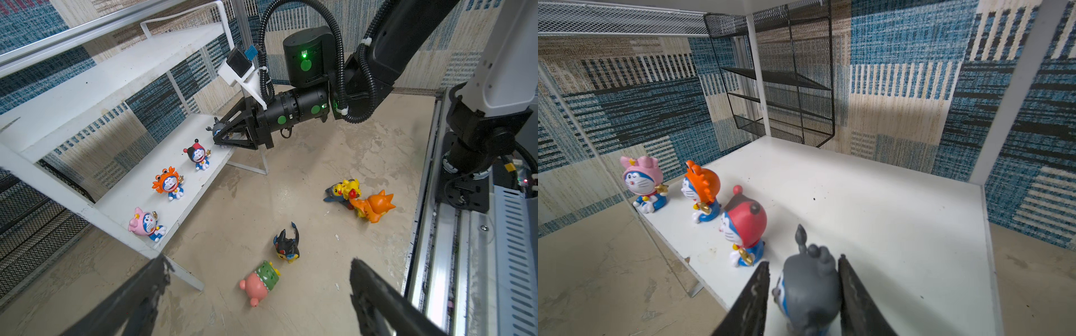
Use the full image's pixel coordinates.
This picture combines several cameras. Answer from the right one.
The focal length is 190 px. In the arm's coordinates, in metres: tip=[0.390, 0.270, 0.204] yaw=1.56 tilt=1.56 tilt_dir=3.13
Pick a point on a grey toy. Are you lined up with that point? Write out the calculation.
Grey toy: at (808, 285)
Where the gripper would land if lowered vertically: (802, 273)
Error right in the image: about 0.003 m
Error up in the image: about -0.015 m
Image right, in the arm's axes = (cos(yaw), sin(yaw)) = (cos(1.56), sin(1.56)) = (0.011, 1.000)
Image up, in the arm's axes = (-sin(yaw), cos(yaw)) = (-1.000, 0.011)
Move = error right * image right + error up * image up = 0.003 * (0.011, 1.000) + (-0.015) * (-1.000, 0.011) = (0.015, 0.003) m
Goal = tip + move = (0.390, 0.270) + (0.015, 0.003) = (0.405, 0.273) m
Length of the move = sqrt(0.015^2 + 0.003^2) = 0.015 m
Lined up (within 0.02 m)? 0.015 < 0.02, so yes
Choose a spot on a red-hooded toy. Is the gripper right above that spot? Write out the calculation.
Red-hooded toy: at (746, 224)
Where the gripper would land if lowered vertically: (802, 273)
Error right in the image: about -0.031 m
Error up in the image: about 0.022 m
Image right, in the arm's axes = (cos(yaw), sin(yaw)) = (cos(1.56), sin(1.56)) = (0.011, 1.000)
Image up, in the arm's axes = (-sin(yaw), cos(yaw)) = (-1.000, 0.011)
Move = error right * image right + error up * image up = -0.031 * (0.011, 1.000) + 0.022 * (-1.000, 0.011) = (-0.022, -0.031) m
Goal = tip + move = (0.390, 0.270) + (-0.022, -0.031) = (0.368, 0.239) m
Length of the move = sqrt((-0.022)^2 + (-0.031)^2) = 0.038 m
Lined up (within 0.02 m)? 0.038 >= 0.02, so no
